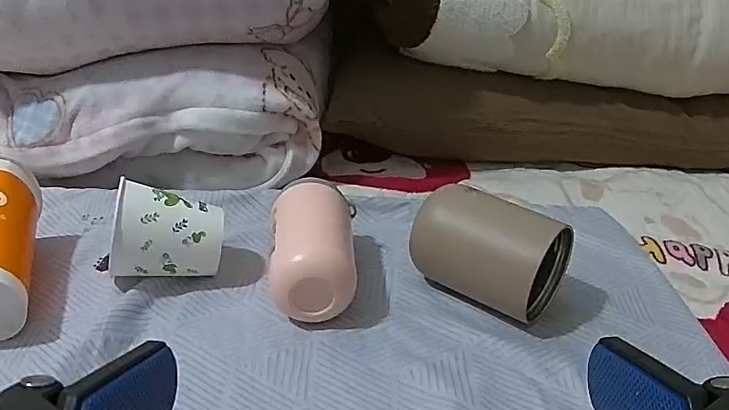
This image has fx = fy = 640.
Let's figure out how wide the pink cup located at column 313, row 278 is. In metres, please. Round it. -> 0.05 metres
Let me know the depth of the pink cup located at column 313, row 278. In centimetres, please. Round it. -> 40 centimetres
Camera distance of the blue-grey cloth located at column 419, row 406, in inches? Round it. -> 14 inches
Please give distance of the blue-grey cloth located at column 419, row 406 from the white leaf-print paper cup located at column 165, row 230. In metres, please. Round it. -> 0.20 metres
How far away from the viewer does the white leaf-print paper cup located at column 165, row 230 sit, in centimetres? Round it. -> 42 centimetres
